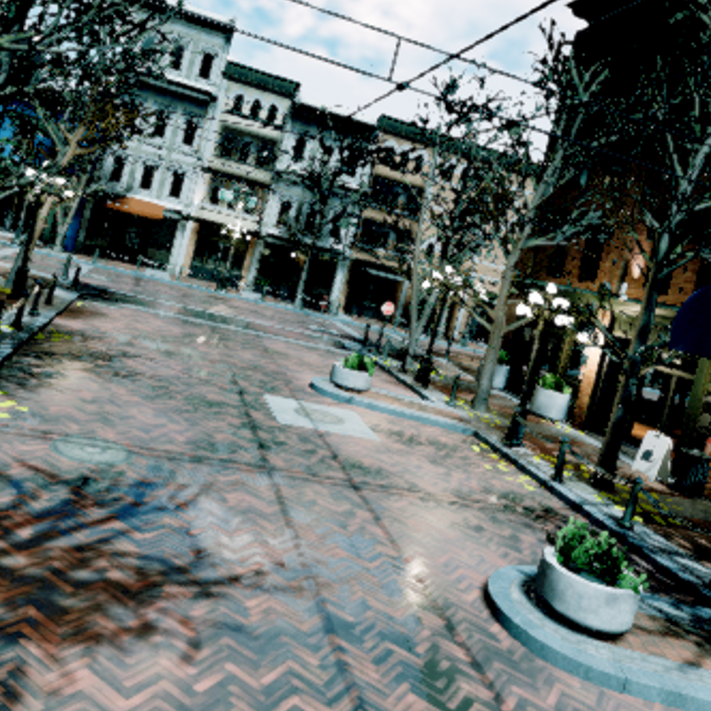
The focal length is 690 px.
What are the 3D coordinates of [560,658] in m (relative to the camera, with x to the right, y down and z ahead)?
(1.92, 2.80, 6.85)

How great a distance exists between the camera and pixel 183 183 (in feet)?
122

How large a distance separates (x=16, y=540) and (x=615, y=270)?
16.8 metres

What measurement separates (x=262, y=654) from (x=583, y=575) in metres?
3.59

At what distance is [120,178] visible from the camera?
36294 mm

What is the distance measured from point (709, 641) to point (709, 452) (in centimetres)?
820

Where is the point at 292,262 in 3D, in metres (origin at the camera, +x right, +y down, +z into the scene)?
(-3.67, -5.56, 39.42)

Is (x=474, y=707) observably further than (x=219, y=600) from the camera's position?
No

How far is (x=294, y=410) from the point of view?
14176mm

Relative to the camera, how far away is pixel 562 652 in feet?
22.5

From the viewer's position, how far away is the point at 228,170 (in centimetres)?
3765

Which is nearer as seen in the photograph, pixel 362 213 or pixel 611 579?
pixel 611 579

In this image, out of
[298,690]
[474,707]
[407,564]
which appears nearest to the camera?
[298,690]

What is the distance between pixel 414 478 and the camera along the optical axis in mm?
11676

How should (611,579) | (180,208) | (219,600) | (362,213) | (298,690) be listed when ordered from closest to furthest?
(298,690)
(219,600)
(611,579)
(180,208)
(362,213)

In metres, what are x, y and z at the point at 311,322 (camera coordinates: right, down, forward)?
(-2.06, -1.70, 32.18)

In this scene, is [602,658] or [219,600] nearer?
[219,600]

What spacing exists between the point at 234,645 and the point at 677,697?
4085 mm

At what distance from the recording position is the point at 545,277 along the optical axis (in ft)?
75.4

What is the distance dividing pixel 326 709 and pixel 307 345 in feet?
62.1

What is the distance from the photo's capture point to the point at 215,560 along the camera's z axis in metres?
7.17

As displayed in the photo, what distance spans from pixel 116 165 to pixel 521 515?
28.4m

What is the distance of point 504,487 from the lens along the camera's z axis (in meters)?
12.6
